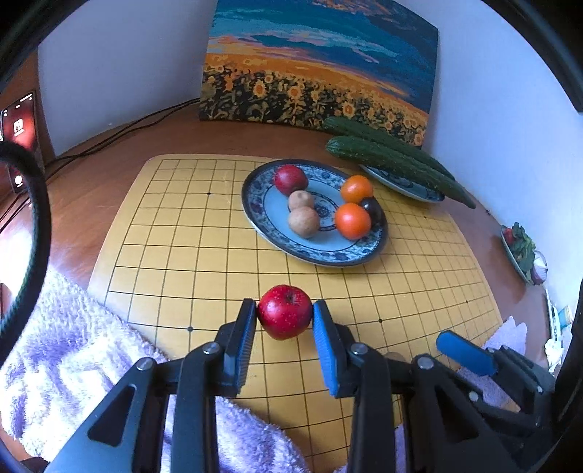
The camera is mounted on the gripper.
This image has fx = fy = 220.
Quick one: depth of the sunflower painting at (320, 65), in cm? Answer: Maybe 29.8 centimetres.
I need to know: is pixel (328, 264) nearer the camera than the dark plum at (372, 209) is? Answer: yes
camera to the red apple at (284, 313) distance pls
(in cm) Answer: 10.7 centimetres or so.
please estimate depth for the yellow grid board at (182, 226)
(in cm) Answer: 17.8 centimetres.
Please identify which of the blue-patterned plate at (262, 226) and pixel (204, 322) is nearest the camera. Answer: Pixel (204, 322) is closer.
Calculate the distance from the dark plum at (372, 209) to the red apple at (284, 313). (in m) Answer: Around 0.142 metres, point to point.
